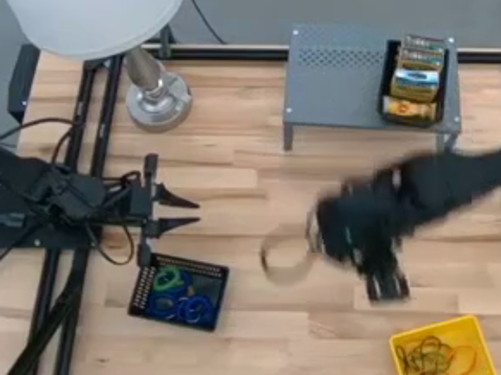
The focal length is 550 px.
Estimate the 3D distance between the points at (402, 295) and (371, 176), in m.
0.172
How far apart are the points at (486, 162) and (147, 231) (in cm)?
53.8
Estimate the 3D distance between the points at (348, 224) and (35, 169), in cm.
51.8
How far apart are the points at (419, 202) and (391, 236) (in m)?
0.105
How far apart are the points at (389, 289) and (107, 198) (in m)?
0.460
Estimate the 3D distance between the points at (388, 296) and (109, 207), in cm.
45.2
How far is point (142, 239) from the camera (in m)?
0.883
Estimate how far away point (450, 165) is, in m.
0.607
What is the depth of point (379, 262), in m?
0.734
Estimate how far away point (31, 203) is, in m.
0.833
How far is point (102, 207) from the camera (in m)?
0.857
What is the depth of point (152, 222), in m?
0.879
